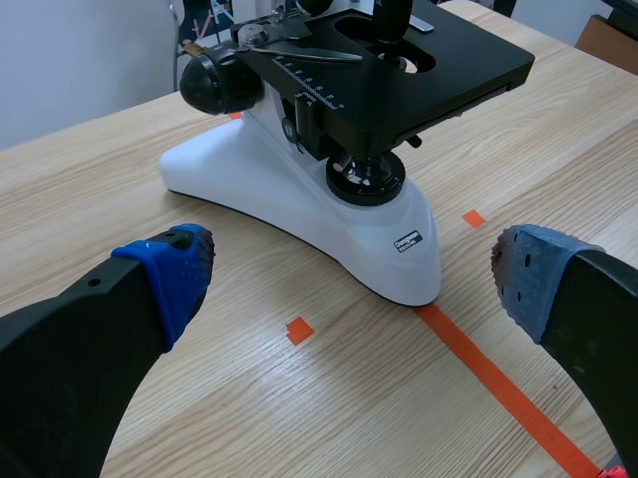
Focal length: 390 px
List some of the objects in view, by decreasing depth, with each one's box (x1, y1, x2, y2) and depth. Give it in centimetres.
1. brown cardboard box: [576, 15, 638, 75]; 84.8 cm
2. orange tape: [462, 209, 486, 229]; 40.2 cm
3. orange tape: [287, 317, 314, 346]; 32.7 cm
4. orange tape: [415, 305, 601, 478]; 27.2 cm
5. white microscope: [160, 0, 534, 306]; 20.8 cm

